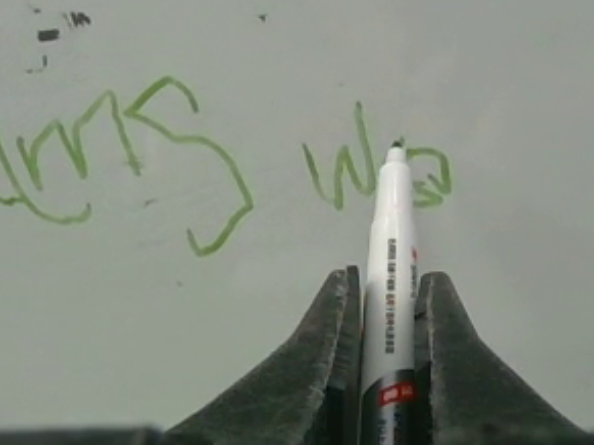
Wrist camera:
> Give me the depth of the point at (284, 427). Use centimeters.
8 centimetres
> Which is farther from the spot the photo was taken from, the point at (505, 394) or the point at (201, 213)?
the point at (201, 213)
> In three-dimensional space, how far apart are the point at (164, 374) and the point at (252, 376) in centimeters?
17 centimetres
> i need the depth for the point at (188, 299)
Use centimeters.
25 centimetres
> In terms of distance from the camera, does the point at (164, 374) exceed the point at (252, 376)? Return a boolean.
true
